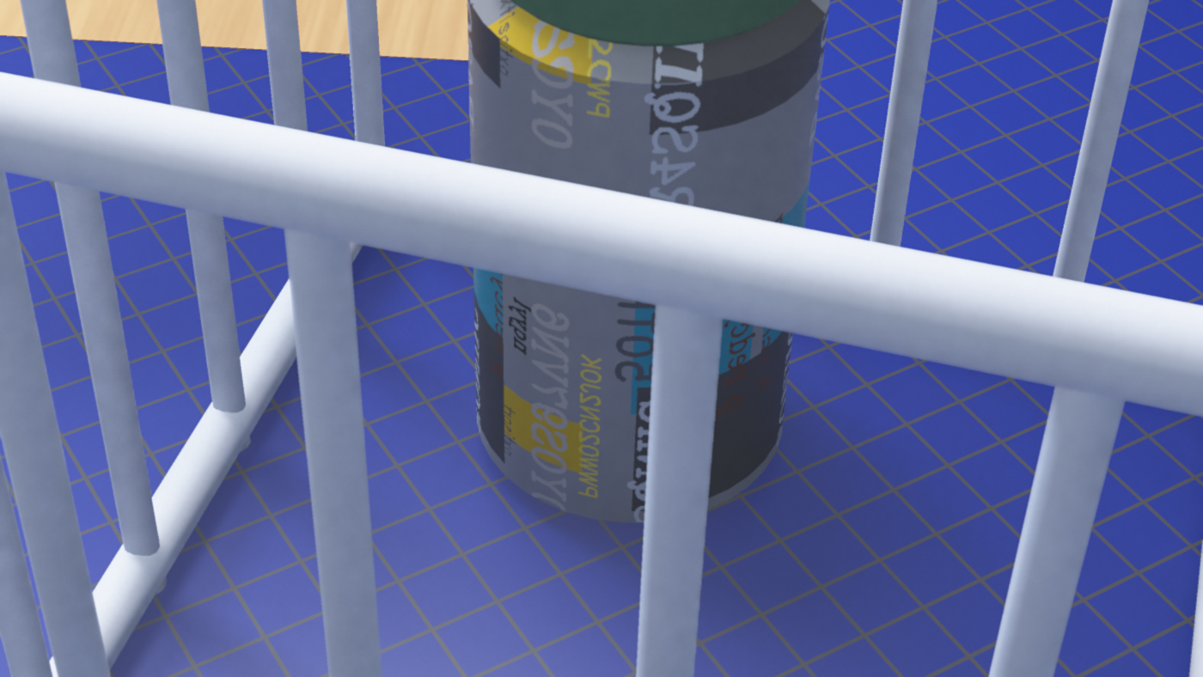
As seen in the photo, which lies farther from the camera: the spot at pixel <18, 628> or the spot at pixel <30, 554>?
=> The spot at pixel <18, 628>.
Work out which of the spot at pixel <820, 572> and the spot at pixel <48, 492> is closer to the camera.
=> The spot at pixel <48, 492>.
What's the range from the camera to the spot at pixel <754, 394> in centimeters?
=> 45.7cm.
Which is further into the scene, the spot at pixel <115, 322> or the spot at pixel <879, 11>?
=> The spot at pixel <879, 11>.
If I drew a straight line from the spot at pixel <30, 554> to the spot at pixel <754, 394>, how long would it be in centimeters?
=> 19.6cm.
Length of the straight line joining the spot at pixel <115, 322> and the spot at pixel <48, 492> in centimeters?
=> 12.1cm.
